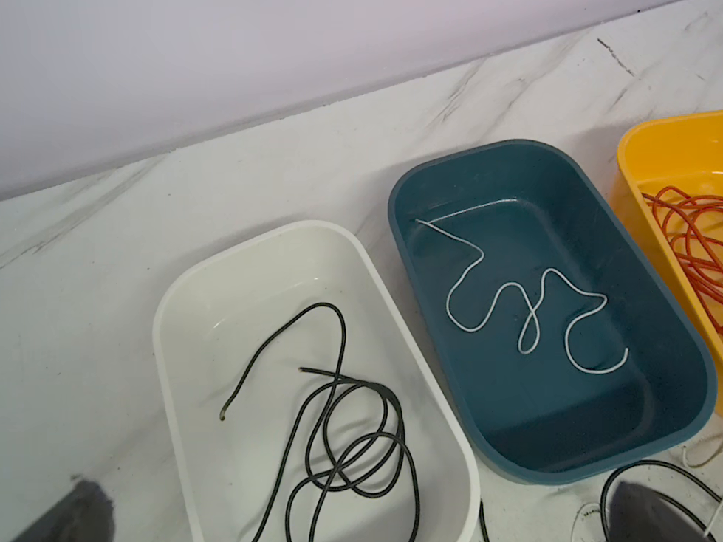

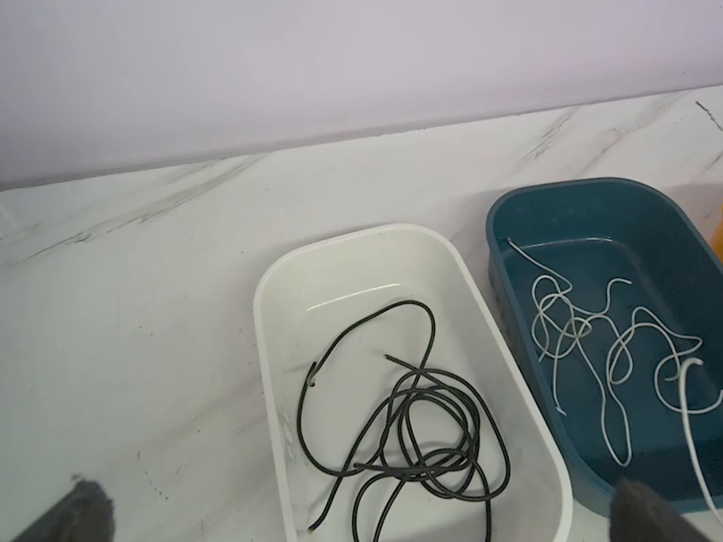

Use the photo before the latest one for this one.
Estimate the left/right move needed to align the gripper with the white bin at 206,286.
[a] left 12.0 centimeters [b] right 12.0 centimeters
a
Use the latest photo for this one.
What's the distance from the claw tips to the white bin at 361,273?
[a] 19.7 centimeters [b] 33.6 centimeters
b
